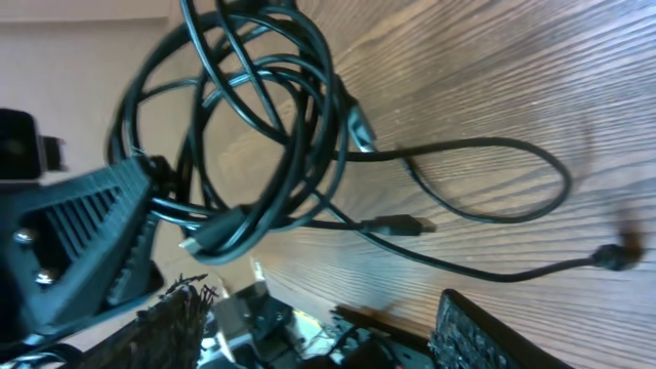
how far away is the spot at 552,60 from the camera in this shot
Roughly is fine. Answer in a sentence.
The camera sees the spot at 552,60 at a depth of 21 cm.
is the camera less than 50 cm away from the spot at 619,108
yes
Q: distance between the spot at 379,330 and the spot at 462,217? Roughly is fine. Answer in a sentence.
A straight line from the spot at 379,330 to the spot at 462,217 would be 26 cm long.
